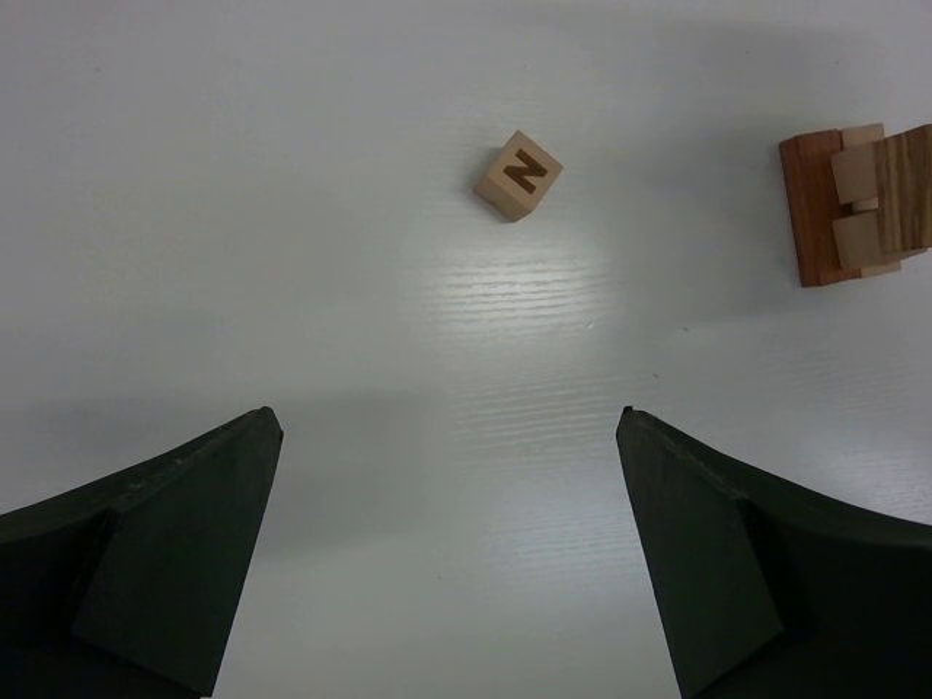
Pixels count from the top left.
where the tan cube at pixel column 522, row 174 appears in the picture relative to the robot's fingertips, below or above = Above.
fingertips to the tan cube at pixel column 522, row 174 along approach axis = 0.17 m.
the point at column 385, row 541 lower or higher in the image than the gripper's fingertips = Lower.
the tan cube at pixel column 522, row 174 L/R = Right.
